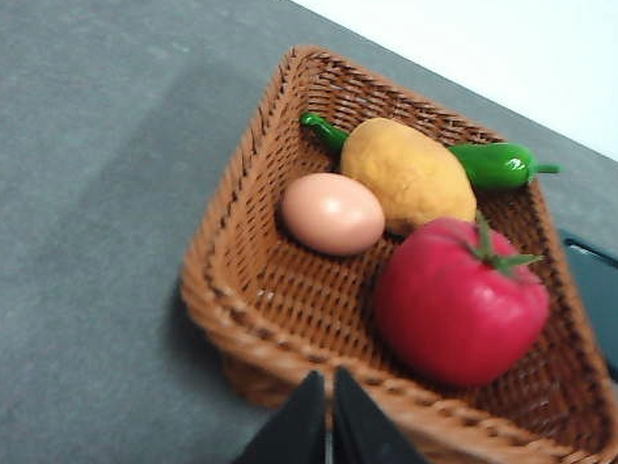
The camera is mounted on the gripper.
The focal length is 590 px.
camera distance: the spot at pixel (536, 20) less than the tomato seen at (462, 304)? Reply YES or NO.
NO
whether the green pepper seen at (496, 164) is farther from the viewer than the orange round fruit seen at (407, 173)
Reply YES or NO.
YES
Which of the tan egg seen at (333, 212) and the basket seen at (244, 309) is at the front, depth-wise?
basket
